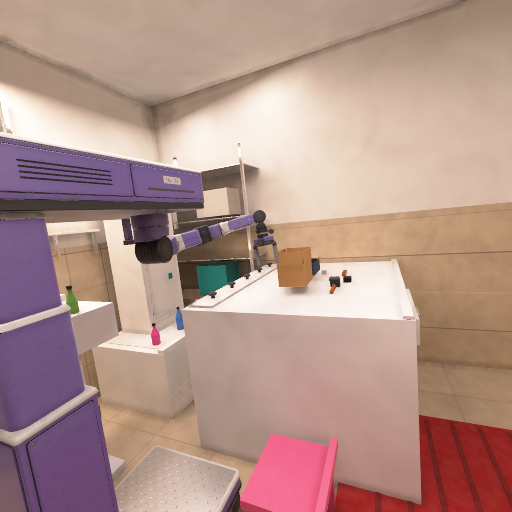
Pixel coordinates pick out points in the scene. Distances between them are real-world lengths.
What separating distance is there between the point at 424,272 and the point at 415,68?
59.93 inches

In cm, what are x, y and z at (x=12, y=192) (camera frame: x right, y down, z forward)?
(-46.7, -12.2, 54.2)

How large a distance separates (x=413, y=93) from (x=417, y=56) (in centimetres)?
24.6

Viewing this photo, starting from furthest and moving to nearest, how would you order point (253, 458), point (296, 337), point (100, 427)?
point (253, 458), point (296, 337), point (100, 427)

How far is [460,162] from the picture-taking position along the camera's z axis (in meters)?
2.046

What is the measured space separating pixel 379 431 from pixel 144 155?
9.785 feet

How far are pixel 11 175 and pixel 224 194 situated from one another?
2.040 m

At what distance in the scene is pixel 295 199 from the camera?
8.422 ft

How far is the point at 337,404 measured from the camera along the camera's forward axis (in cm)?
130.2

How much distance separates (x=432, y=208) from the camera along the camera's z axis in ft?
7.087

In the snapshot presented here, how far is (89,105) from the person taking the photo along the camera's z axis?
7.780 ft

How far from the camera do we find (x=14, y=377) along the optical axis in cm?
54.4

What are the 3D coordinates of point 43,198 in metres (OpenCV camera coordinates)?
(-0.445, -0.120, 0.592)

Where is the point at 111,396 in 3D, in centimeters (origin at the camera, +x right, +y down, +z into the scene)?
(-112.3, 109.2, 219.7)

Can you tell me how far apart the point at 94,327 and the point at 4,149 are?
3.679ft

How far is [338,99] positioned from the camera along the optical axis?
229.6 centimetres

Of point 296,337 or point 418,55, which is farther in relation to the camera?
point 418,55

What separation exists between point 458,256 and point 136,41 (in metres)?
2.805

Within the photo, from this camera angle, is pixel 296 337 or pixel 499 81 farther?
pixel 499 81

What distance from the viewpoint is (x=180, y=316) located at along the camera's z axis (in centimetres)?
229.5

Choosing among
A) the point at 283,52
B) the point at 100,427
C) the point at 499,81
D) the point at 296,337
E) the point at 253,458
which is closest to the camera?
the point at 100,427

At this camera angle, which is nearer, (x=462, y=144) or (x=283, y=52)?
(x=462, y=144)

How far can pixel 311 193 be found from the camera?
2502mm
